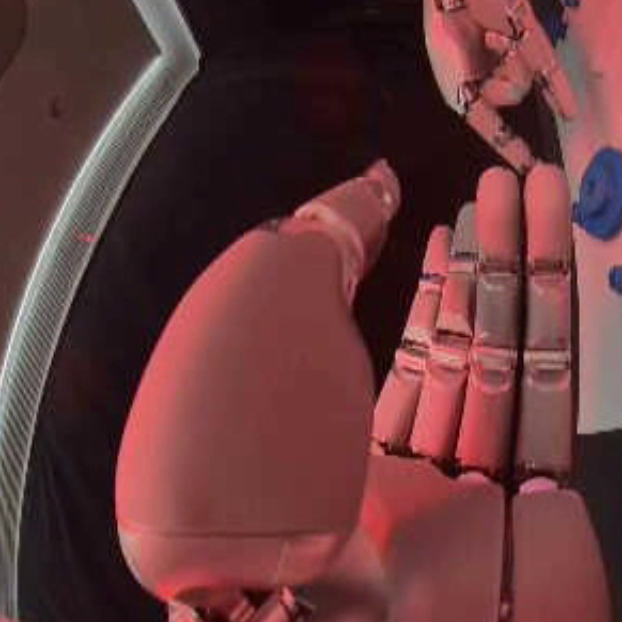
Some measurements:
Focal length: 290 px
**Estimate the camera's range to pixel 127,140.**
About 127.5 cm.

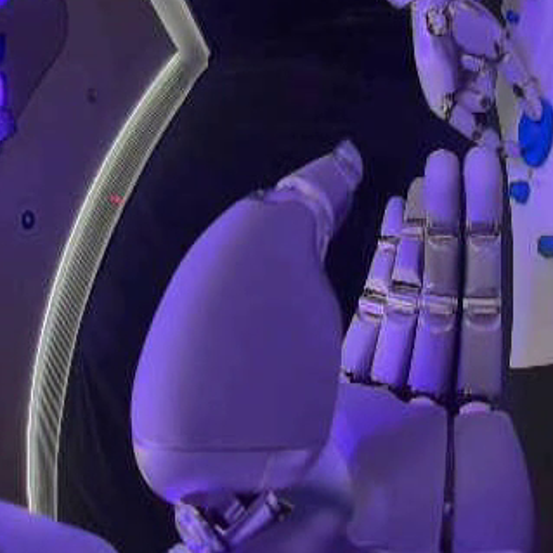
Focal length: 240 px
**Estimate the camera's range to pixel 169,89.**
About 135.4 cm.

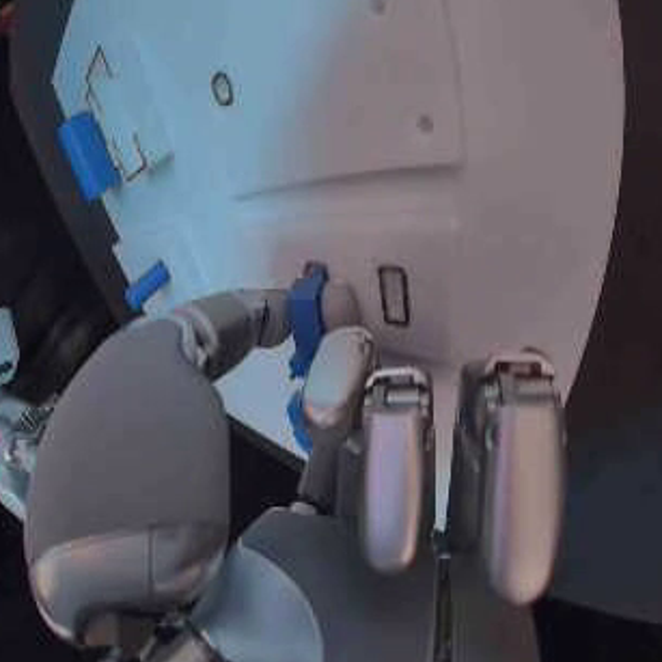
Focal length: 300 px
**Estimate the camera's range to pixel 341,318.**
About 12.7 cm.

